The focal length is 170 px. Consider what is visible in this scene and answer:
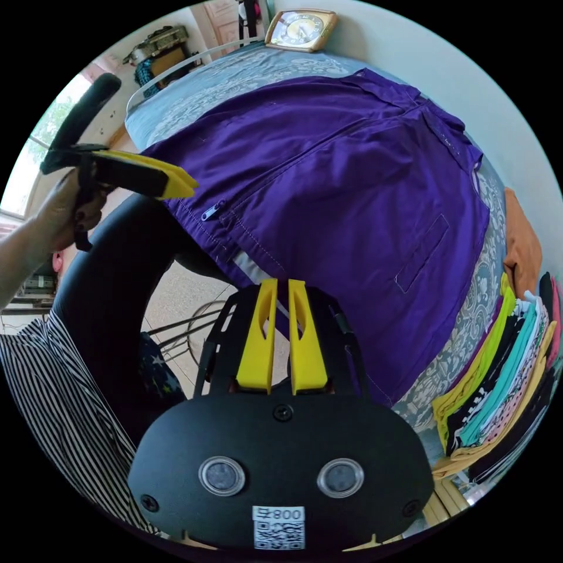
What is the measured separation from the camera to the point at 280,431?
0.039 metres

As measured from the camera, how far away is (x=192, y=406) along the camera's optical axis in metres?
0.043

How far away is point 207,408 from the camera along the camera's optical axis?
0.142 feet

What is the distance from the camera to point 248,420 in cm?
4.2

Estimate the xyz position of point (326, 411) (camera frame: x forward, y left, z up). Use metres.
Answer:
(0.044, -0.014, -0.041)

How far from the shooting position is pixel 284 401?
0.048 meters

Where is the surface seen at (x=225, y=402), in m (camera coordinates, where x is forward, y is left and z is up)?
(0.046, 0.020, -0.039)

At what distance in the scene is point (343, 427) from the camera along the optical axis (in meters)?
0.040

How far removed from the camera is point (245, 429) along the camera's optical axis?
3.9cm

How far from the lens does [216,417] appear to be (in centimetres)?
4.1

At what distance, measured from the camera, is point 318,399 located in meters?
0.049

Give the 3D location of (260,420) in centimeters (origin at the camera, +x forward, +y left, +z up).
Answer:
(4.2, 0.8, -4.2)
